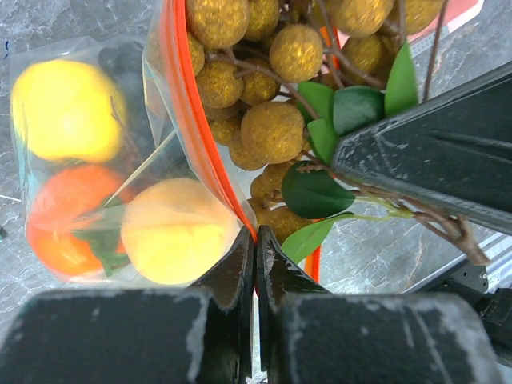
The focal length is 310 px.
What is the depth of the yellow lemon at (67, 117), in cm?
26.2
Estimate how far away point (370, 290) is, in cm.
43.2
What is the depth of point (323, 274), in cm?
39.8
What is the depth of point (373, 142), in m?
0.12
